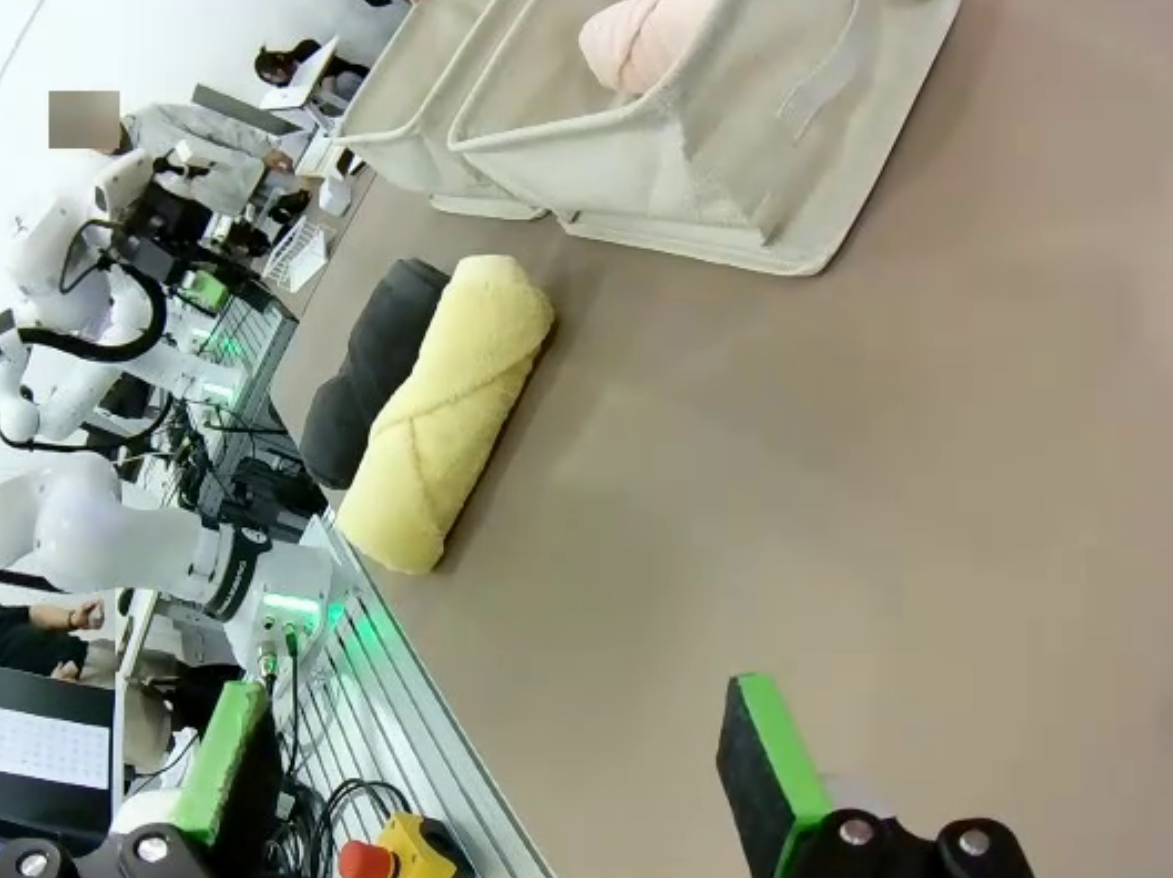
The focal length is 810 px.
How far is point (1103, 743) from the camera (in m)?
0.201
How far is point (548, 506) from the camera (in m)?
0.489
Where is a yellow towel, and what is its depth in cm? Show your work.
Position in the image: (435, 431)
Endpoints: (374, 557), (516, 264)
Size in pixels = √((516 − 374)² + (557 − 264)²) = 326 px
True size ≈ 21.7 cm
Depth = focal length × true size / size in pixels = 810 × 21.7 / 326 = 53.9 cm
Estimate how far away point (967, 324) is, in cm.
29.5
